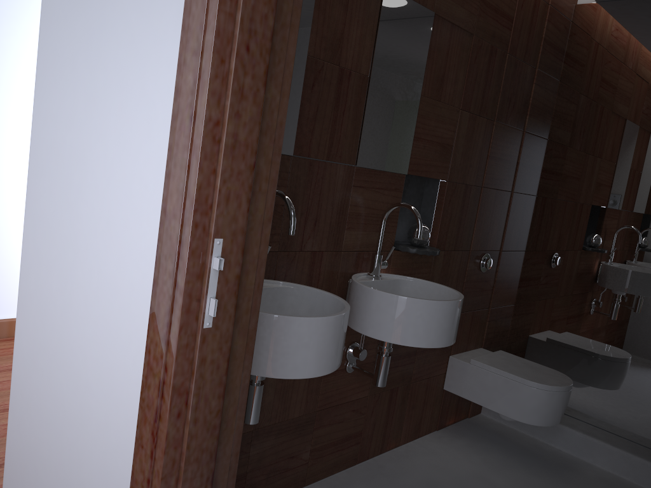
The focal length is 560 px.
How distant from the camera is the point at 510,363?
2.79 metres

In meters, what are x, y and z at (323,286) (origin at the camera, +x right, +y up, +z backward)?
(-0.01, -0.16, -2.06)

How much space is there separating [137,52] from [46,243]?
0.54 metres

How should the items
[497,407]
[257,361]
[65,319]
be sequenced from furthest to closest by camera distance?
1. [497,407]
2. [257,361]
3. [65,319]

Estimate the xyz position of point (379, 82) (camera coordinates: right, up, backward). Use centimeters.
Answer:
(20, 59, -205)

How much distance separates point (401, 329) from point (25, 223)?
3.83 feet

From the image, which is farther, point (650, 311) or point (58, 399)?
point (650, 311)

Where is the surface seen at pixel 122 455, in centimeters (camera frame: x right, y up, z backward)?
(-38, -39, -104)

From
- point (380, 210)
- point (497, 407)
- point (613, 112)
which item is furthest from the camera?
point (613, 112)

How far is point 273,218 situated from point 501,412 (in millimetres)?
1564

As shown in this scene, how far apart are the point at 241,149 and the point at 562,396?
7.44ft

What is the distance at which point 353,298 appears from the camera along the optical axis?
79.5 inches

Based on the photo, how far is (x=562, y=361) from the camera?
3076 mm

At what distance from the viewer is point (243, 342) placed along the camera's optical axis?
0.95m

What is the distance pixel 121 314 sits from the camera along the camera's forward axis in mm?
1047

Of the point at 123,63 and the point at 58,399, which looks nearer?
the point at 123,63

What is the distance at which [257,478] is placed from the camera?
2019 millimetres

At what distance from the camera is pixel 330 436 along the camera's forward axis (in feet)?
7.47

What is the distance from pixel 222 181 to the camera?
32.1 inches

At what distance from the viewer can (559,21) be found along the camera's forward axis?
116 inches

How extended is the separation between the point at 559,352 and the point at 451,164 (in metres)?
1.33

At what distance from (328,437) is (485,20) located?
74.8 inches

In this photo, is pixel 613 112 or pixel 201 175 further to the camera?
pixel 613 112
